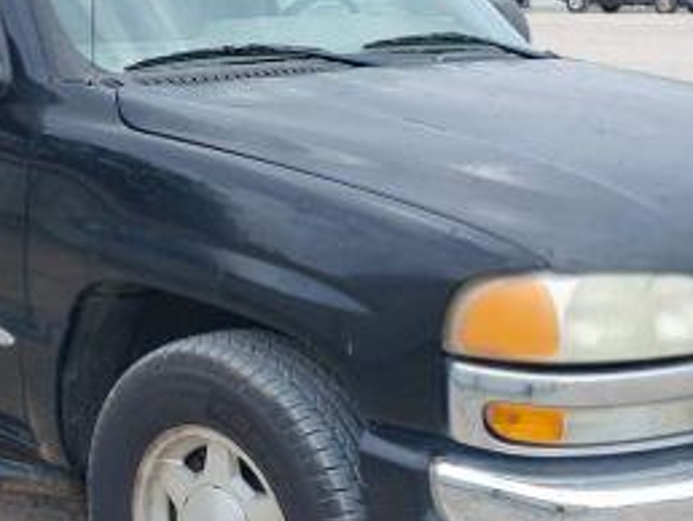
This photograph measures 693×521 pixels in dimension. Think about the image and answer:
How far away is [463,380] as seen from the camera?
251cm

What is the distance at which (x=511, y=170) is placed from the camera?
9.13 ft

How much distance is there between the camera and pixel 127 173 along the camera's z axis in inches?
119

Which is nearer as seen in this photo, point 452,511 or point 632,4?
point 452,511

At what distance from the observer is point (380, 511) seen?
262 cm

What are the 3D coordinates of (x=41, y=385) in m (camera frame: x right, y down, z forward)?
(-0.71, 0.29, 3.34)

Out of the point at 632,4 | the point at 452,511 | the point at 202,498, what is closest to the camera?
the point at 452,511

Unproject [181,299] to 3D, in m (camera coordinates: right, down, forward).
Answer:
(-0.36, 0.08, 3.12)

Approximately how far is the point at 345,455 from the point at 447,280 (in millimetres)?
404

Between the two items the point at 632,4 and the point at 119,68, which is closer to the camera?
the point at 119,68

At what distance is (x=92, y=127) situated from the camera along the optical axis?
3.14m

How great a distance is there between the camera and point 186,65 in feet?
11.2

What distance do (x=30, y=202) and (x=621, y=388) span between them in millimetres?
1440

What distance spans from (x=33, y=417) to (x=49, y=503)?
905 mm

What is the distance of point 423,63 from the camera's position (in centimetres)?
378

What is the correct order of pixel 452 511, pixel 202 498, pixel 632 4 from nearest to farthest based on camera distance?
pixel 452 511, pixel 202 498, pixel 632 4

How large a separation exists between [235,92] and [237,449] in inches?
34.0

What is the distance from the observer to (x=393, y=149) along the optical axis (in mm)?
2876

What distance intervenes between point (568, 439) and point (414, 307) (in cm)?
34

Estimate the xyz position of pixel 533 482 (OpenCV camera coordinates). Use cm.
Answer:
(31, 37, 249)

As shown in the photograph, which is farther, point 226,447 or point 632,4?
point 632,4

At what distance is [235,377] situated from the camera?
2791 mm

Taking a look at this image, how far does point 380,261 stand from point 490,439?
36 cm
